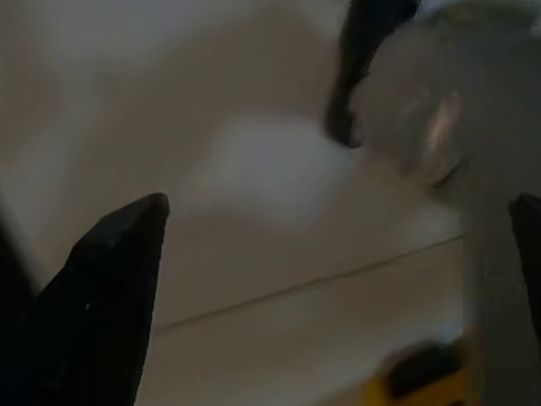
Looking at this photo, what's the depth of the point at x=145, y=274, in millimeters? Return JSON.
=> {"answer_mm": 98}
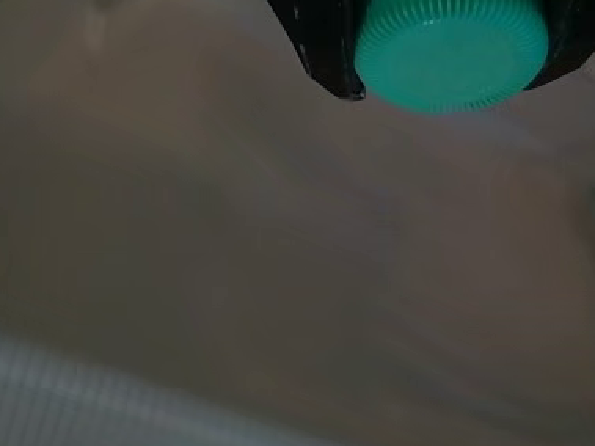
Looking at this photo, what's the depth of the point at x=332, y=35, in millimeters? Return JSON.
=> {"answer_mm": 83}
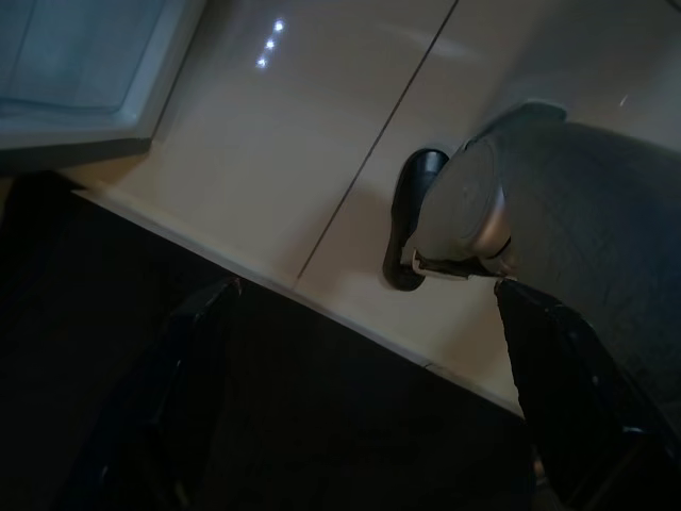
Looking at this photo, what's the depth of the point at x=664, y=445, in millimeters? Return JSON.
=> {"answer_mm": 61}
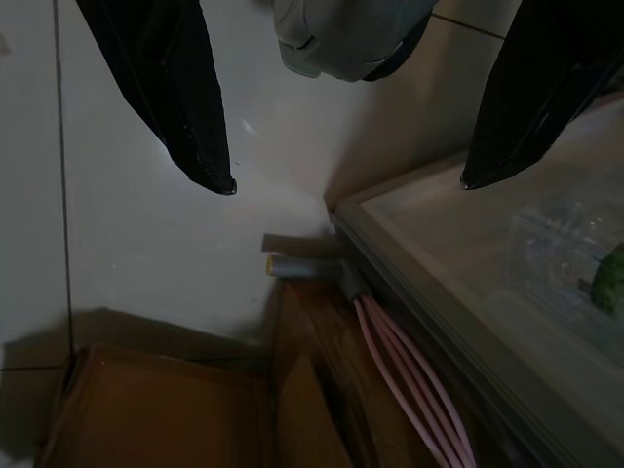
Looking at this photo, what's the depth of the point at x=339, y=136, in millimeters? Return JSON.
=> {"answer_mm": 523}
